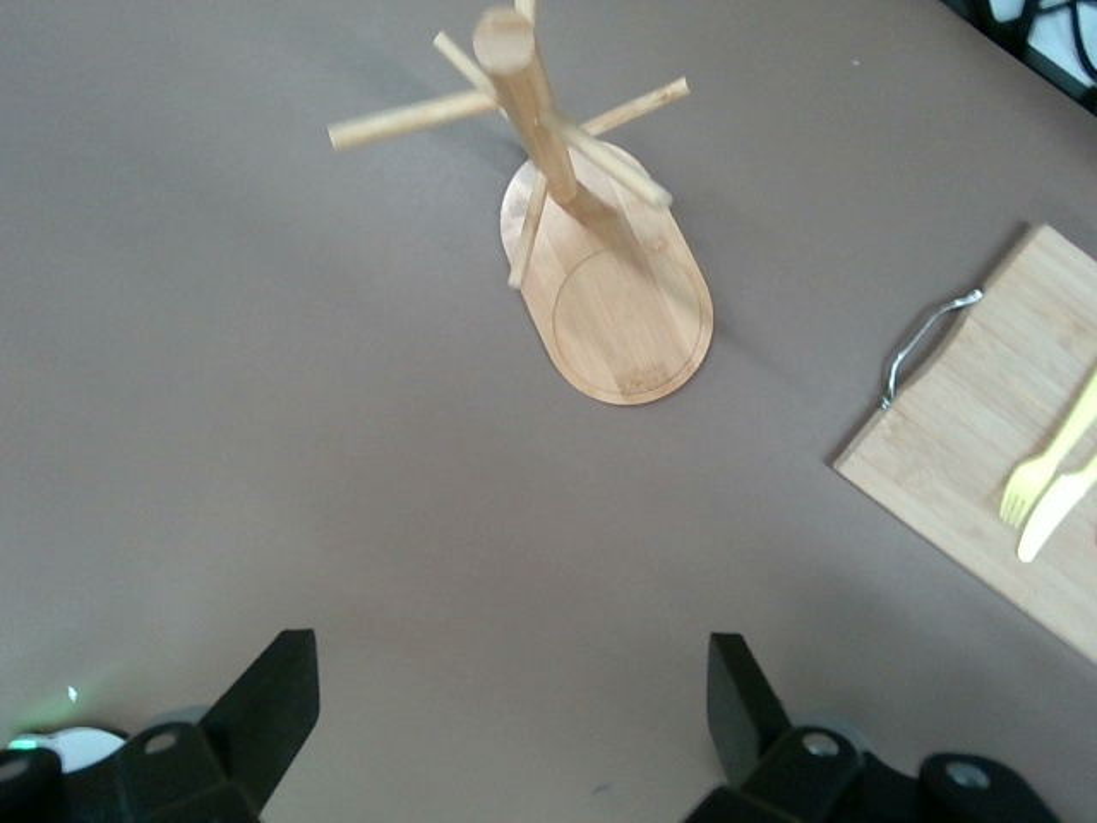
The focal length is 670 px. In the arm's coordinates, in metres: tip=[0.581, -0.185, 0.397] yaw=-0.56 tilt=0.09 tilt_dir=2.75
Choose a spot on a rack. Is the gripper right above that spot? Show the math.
Rack: at (592, 258)
Spot straight below the gripper: (582, 443)
Error right in the image ≈ 0.010 m
Error up in the image ≈ 0.152 m
Image right, in the arm's axes = (cos(yaw), sin(yaw)) = (cos(-0.56), sin(-0.56)) = (0.847, -0.531)
Image up, in the arm's axes = (-sin(yaw), cos(yaw)) = (0.531, 0.847)
Move = error right × image right + error up × image up = 0.010 × (0.847, -0.531) + 0.152 × (0.531, 0.847) = (0.089, 0.123) m
Goal = tip + move = (0.581, -0.185) + (0.089, 0.123) = (0.670, -0.062) m
Distance to move = √(0.089² + 0.123²) = 0.152 m
Lined up (within 0.02 m)? 0.152 ≥ 0.02, so no
